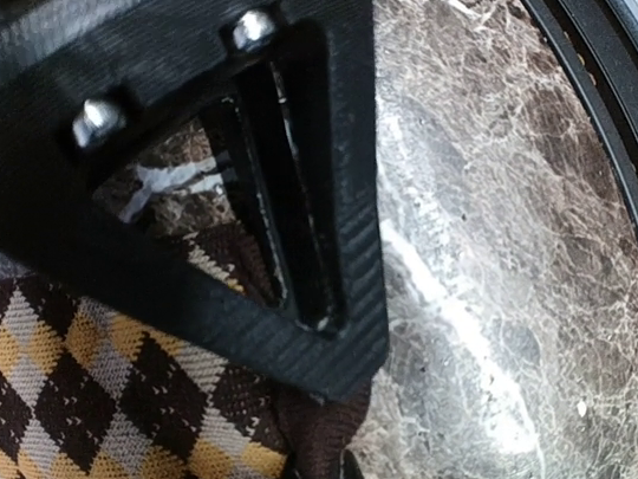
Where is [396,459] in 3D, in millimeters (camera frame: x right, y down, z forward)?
(21, 58, 95)

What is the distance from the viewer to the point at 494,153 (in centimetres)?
10.7

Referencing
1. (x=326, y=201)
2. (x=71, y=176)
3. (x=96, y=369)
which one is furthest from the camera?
(x=96, y=369)

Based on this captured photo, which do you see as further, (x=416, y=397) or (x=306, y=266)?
(x=416, y=397)

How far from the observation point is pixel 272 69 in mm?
62

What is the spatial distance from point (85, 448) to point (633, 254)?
0.176 m

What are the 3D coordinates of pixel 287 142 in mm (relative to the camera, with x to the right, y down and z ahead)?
(-5, -16, 67)

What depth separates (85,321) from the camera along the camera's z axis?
0.094m

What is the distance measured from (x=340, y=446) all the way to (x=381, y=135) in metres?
0.080

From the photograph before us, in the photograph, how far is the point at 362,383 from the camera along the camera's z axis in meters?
0.071

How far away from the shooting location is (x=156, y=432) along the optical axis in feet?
0.297

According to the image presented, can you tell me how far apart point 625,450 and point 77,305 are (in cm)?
17.5

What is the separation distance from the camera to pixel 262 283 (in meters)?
0.096

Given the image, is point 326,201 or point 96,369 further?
point 96,369

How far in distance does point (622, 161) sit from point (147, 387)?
15.9 centimetres

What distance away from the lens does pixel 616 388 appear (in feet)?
0.323

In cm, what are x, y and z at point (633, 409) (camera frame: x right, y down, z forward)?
(10.4, 5.5, 9.7)

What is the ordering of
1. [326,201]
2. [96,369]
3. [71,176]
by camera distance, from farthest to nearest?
[96,369] → [326,201] → [71,176]

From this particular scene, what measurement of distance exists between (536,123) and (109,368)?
0.461ft

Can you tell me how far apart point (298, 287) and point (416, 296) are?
4.0 cm

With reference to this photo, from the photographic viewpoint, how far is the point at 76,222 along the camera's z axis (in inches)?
1.39

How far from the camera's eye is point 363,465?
3.72 inches

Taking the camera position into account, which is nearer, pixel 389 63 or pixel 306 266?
pixel 306 266
